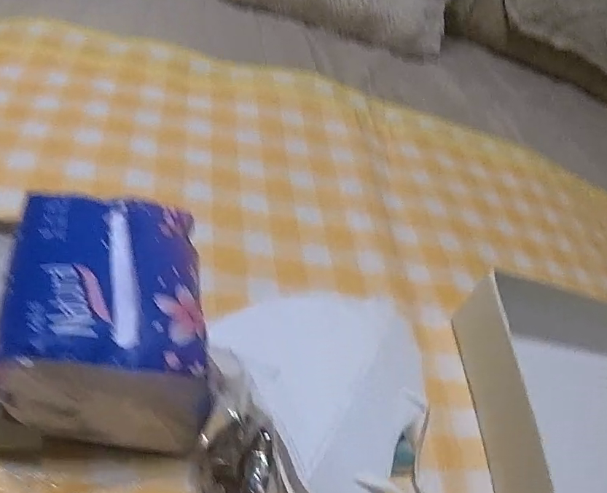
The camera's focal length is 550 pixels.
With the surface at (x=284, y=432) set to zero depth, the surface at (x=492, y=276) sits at nine centimetres.
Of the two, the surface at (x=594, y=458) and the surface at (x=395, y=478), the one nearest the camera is the surface at (x=395, y=478).
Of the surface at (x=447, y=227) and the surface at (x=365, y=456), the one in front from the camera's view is the surface at (x=365, y=456).
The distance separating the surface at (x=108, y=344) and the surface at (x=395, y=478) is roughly sixteen centimetres.
